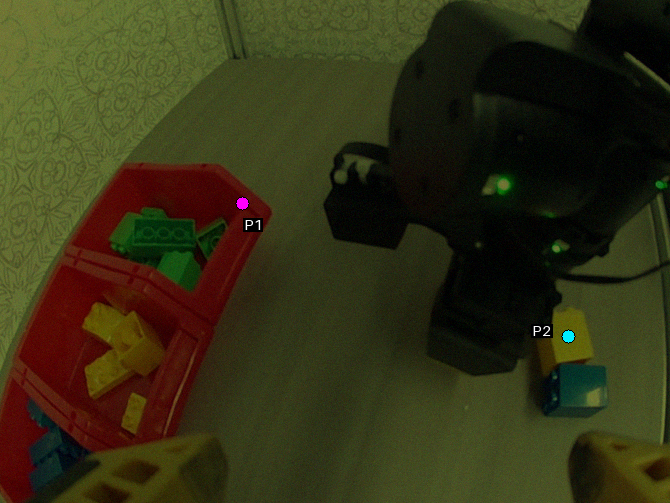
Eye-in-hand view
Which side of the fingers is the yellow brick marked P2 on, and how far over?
About 12.8 centimetres right, I think.

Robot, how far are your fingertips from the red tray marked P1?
It measures 29.3 centimetres.

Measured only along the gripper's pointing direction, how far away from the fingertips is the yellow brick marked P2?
15.1 centimetres from the fingertips.

